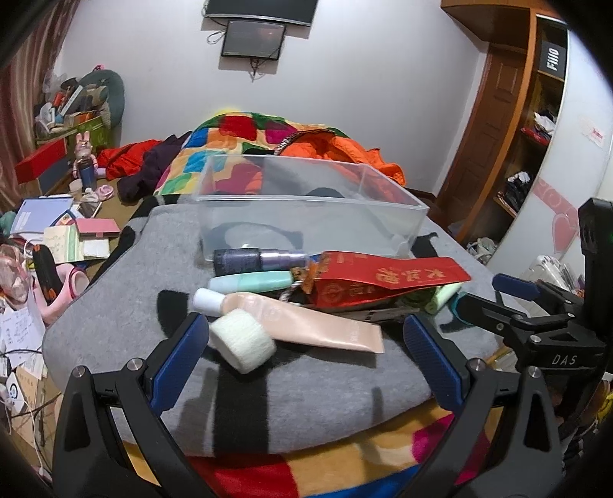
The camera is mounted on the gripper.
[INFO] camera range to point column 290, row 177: 14.0 inches.
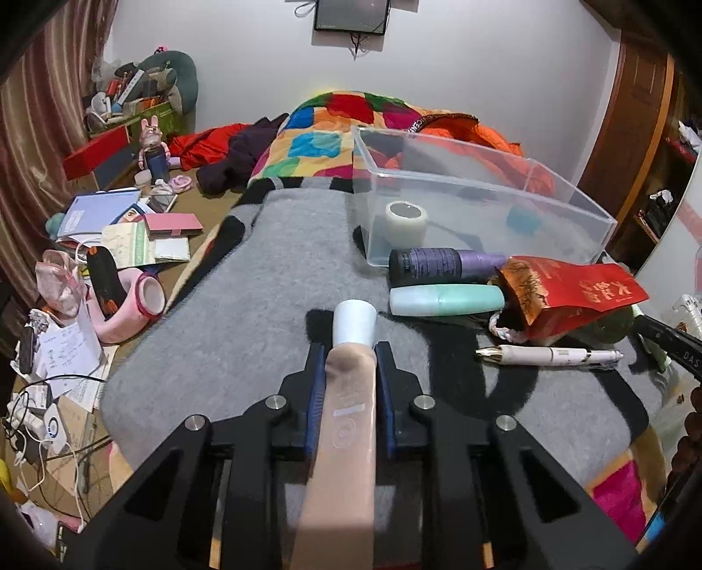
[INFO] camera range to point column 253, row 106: 54.3 inches.
